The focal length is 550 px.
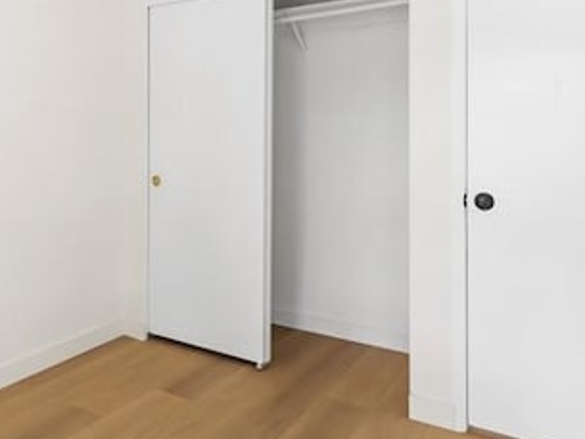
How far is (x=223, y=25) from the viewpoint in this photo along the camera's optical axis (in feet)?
9.67

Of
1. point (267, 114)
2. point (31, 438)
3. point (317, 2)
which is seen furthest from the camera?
point (317, 2)

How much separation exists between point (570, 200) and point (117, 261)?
2.40 m

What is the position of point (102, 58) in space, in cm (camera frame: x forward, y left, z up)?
(307, 114, 97)

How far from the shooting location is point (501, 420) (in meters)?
2.56

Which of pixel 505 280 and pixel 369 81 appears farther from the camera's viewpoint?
pixel 369 81

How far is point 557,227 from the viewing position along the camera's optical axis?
2.39 meters

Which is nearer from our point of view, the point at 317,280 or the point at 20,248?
the point at 20,248

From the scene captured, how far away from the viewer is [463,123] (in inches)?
96.6

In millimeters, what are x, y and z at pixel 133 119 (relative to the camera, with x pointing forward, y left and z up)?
(3277, 1006, 627)

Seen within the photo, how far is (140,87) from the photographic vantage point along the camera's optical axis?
321 cm

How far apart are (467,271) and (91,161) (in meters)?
2.04

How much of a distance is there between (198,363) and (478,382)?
4.62 ft

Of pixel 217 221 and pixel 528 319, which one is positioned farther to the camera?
pixel 217 221

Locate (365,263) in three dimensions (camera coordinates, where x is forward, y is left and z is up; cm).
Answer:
(360, -41, -25)

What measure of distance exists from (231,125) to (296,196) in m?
0.91

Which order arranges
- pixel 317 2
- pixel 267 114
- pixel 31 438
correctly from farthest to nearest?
pixel 317 2
pixel 267 114
pixel 31 438

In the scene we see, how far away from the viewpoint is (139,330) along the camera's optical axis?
11.2ft

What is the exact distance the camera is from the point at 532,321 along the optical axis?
8.10 feet

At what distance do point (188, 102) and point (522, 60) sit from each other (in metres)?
1.69

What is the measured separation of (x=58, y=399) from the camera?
8.49 feet

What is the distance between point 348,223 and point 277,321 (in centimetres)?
86

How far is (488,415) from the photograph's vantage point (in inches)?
102
